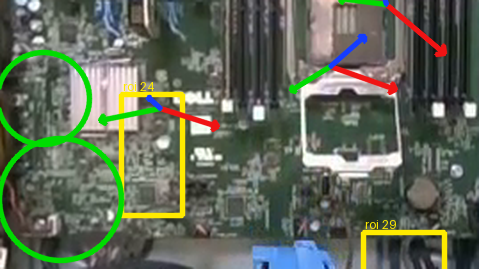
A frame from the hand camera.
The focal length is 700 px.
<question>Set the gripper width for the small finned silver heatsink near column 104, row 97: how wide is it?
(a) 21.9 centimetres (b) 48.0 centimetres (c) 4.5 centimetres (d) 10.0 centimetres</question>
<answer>(c)</answer>
